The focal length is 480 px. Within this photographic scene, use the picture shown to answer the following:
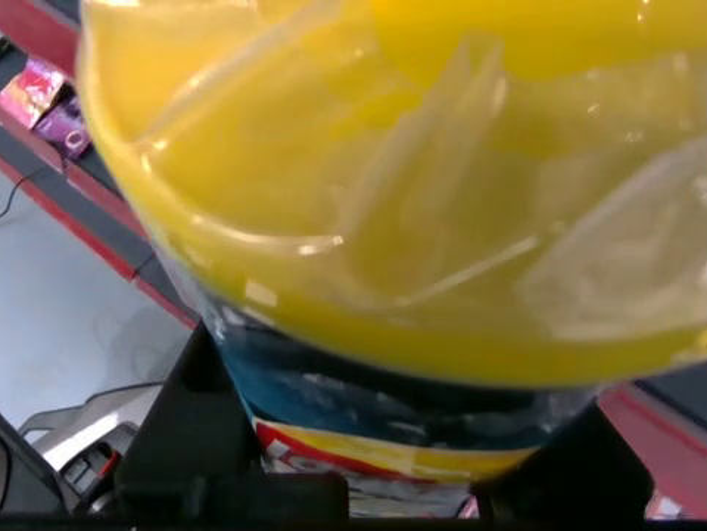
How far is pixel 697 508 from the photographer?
0.233 metres

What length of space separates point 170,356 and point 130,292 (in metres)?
0.192

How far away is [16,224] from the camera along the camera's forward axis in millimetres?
1256

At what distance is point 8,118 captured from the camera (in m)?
0.802

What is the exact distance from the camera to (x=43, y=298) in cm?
119.1

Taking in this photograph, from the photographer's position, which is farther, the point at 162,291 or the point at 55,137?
the point at 162,291

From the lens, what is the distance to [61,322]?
117.3cm

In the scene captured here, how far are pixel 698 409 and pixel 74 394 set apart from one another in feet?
4.101

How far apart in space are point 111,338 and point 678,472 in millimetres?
1196

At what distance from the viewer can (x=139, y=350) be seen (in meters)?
1.147

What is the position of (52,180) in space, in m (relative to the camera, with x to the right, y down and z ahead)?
(-0.779, -0.219, 1.190)

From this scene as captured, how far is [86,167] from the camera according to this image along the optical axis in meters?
0.747

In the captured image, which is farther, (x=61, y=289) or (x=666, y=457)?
(x=61, y=289)

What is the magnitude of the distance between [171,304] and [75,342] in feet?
0.976

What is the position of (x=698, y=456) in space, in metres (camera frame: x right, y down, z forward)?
(0.144, 0.080, 0.217)

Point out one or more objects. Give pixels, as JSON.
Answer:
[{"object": "lid", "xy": [464, 162]}]

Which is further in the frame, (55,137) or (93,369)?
(93,369)

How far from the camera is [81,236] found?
1.183 m
